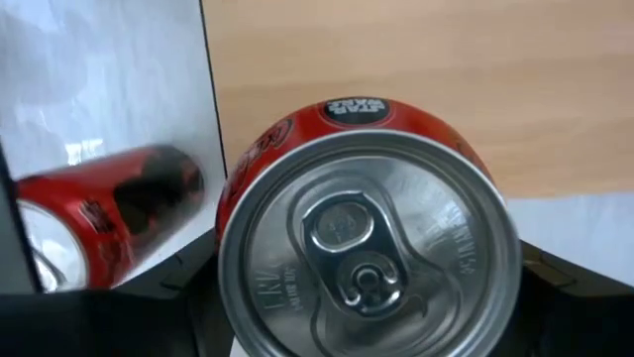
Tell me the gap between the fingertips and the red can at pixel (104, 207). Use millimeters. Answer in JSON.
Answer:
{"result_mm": 114}
